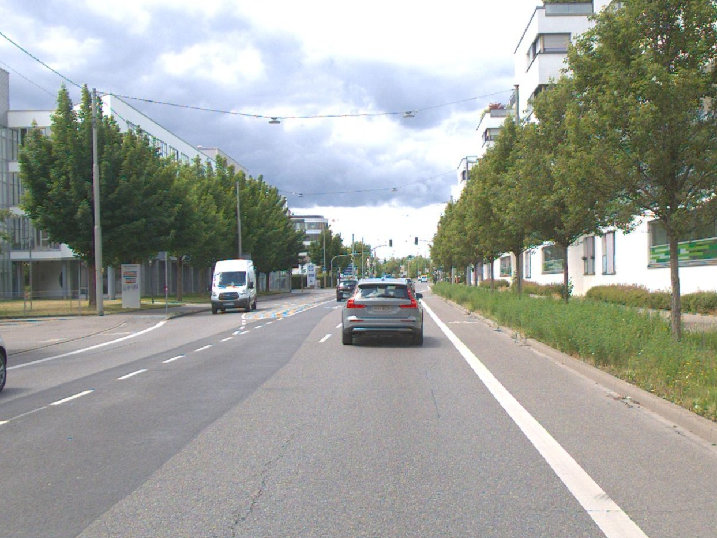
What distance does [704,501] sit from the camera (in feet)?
20.6

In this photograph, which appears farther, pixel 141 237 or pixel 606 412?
pixel 141 237

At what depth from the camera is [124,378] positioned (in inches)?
605

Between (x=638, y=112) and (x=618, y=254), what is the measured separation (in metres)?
35.9

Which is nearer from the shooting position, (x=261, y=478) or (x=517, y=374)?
(x=261, y=478)

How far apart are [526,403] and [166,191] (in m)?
47.2

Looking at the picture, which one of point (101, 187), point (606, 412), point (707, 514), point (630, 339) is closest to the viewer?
point (707, 514)

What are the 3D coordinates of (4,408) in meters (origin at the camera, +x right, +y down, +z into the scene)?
(-4.49, 1.69, 12.15)

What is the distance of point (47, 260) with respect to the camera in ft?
268

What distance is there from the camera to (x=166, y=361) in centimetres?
1879

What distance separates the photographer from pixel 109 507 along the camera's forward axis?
21.1 feet

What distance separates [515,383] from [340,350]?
699 cm

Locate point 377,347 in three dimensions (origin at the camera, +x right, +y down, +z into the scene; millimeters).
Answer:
(428, 1665, 20738)

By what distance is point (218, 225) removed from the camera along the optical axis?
6924 cm

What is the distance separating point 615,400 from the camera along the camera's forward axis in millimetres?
11569

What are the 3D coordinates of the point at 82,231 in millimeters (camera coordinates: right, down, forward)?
(-14186, -1836, 49101)

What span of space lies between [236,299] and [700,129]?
118ft

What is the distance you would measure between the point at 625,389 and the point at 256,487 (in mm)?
6862

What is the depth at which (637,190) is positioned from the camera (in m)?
16.5

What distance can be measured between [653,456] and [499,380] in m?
6.17

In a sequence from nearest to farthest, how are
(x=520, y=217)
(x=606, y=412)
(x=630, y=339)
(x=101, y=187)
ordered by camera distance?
(x=606, y=412), (x=630, y=339), (x=520, y=217), (x=101, y=187)

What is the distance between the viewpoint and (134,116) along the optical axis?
81.3 metres

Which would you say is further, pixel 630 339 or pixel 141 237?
pixel 141 237
